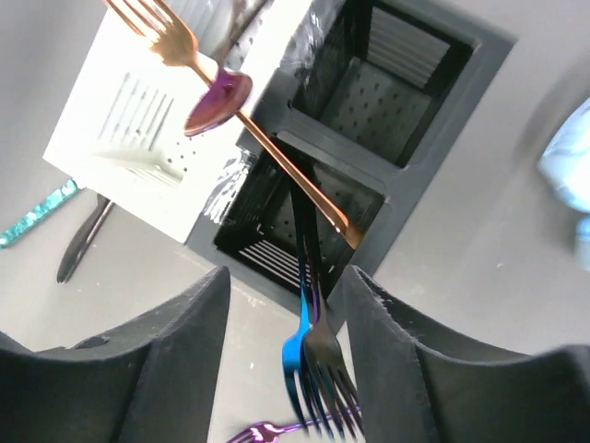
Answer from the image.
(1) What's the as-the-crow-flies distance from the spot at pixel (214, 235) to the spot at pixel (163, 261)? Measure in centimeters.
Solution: 17.1 centimeters.
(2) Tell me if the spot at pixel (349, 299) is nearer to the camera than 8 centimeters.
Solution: Nope.
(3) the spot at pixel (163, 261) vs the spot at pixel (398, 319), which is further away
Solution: The spot at pixel (163, 261).
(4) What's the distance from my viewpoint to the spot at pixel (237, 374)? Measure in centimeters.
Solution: 35.9 centimeters.
